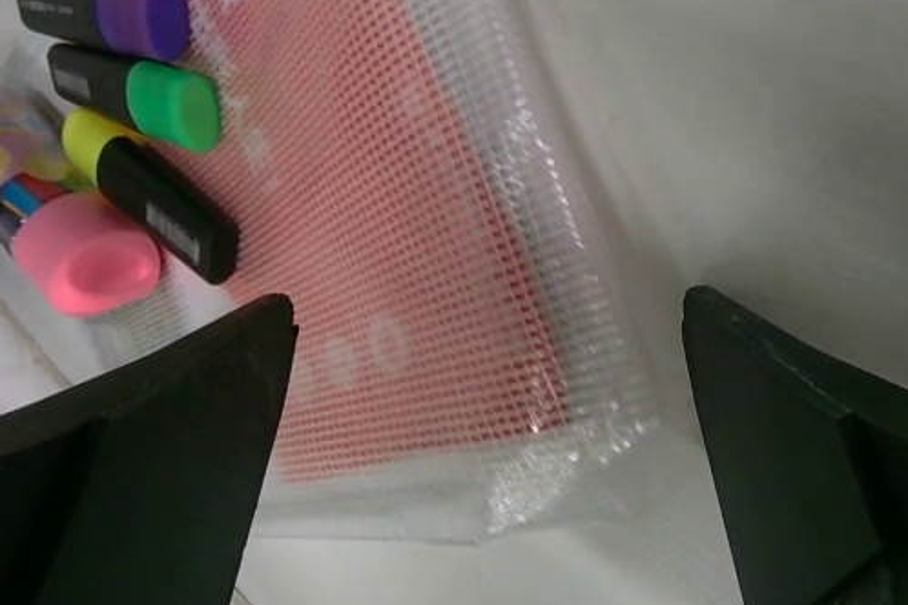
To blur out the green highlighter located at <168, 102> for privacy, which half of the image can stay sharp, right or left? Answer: right
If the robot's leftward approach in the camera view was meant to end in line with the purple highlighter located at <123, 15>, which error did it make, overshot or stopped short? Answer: stopped short
